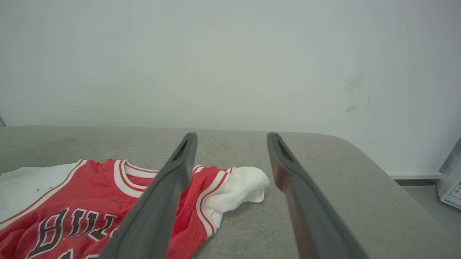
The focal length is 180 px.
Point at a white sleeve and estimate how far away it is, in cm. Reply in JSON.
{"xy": [247, 183], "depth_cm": 23.9}
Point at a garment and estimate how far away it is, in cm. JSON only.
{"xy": [67, 201], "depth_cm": 21.3}
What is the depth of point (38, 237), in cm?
19.6
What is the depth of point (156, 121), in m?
0.657
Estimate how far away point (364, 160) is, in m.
0.387
